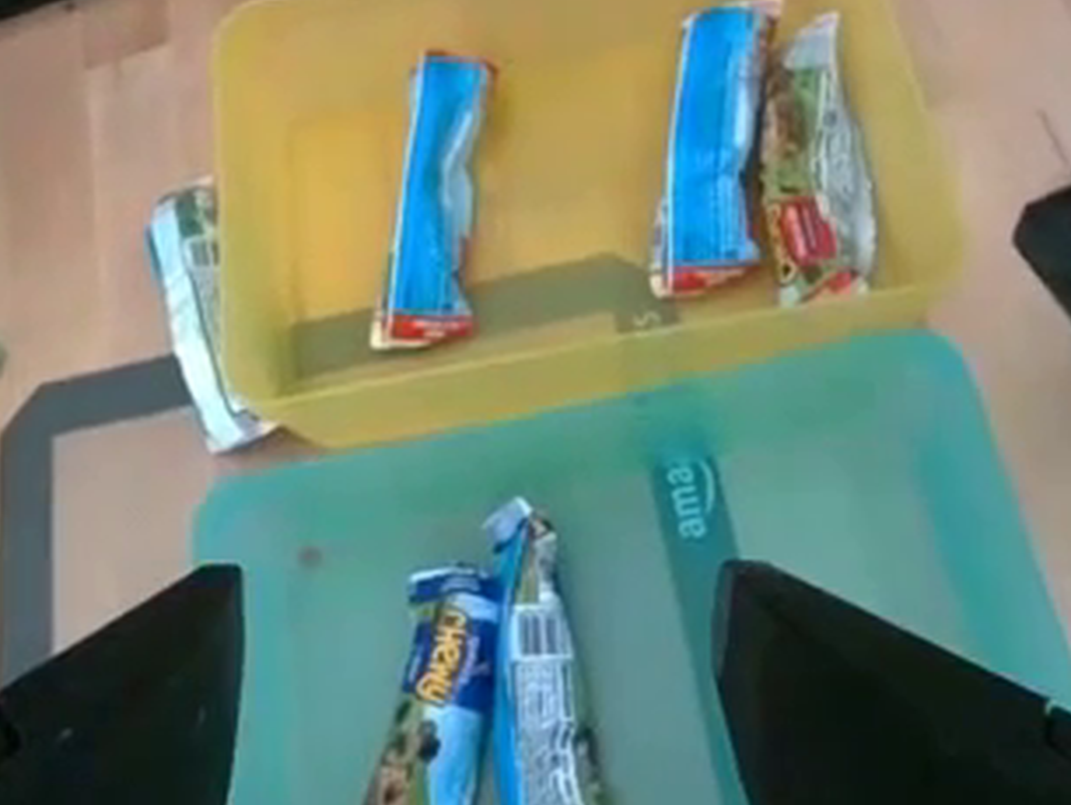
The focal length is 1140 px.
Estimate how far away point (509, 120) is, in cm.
50.0
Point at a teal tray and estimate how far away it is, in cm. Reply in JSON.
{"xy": [901, 533], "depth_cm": 39.4}
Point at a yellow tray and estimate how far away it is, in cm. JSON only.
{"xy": [302, 36], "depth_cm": 48.2}
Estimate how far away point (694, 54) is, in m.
0.461
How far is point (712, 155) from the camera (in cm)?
43.9
